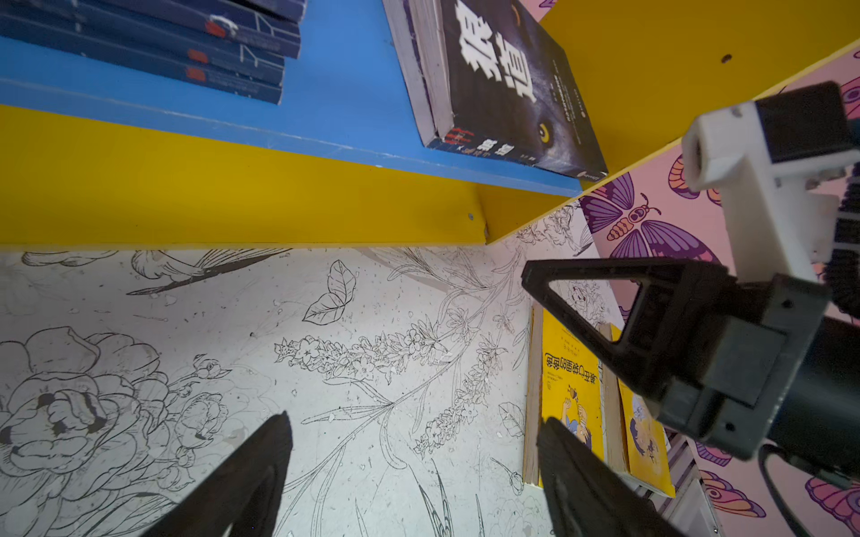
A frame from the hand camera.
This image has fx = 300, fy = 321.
Is the labelled book located at (58, 27) closer to the image's left edge than to its right edge?
Answer: yes
If the two objects switched spots, which would shift left in the camera's view, the labelled book located at (58, 27) or the top book located at (491, 84)?
Answer: the top book
From the wrist camera's view, if the gripper slides left, is it moving toward or away from the top book located at (491, 84)?
Answer: away from
